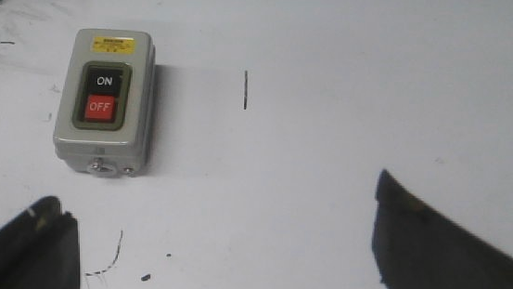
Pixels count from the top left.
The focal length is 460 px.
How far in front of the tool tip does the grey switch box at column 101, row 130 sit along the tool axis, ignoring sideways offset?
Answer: 17.5 centimeters.
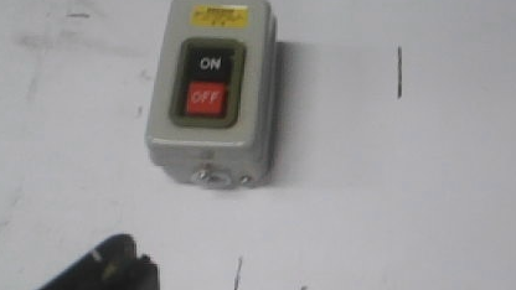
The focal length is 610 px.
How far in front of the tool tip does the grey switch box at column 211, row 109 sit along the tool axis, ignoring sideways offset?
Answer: 18.5 centimeters.
